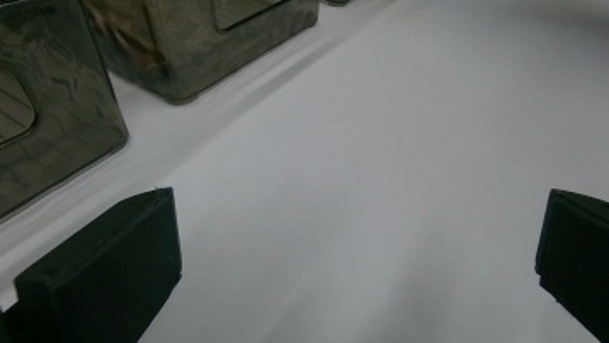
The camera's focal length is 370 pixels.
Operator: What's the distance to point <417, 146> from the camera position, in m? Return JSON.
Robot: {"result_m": 0.205}
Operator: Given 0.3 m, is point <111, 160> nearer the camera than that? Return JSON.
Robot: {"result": true}
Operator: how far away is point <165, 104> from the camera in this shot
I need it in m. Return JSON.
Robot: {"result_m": 0.219}
